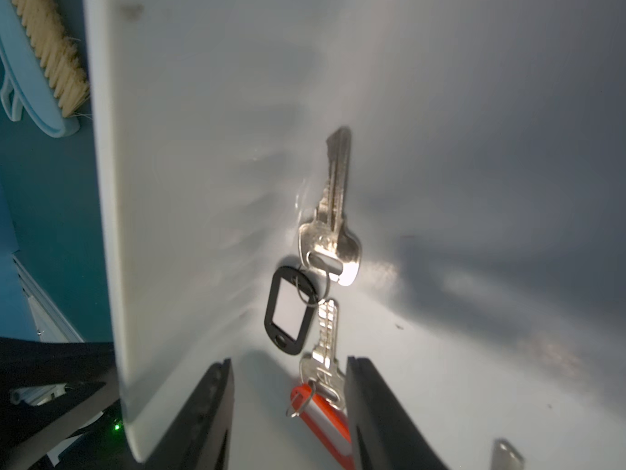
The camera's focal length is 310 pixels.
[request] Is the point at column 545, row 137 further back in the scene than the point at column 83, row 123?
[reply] nope
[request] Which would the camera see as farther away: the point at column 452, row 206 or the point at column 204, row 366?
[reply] the point at column 204, row 366
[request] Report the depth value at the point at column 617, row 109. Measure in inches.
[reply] approximately 2.6 in
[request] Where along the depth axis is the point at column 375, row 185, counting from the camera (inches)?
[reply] approximately 3.8 in
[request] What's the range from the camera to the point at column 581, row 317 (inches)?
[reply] approximately 3.3 in
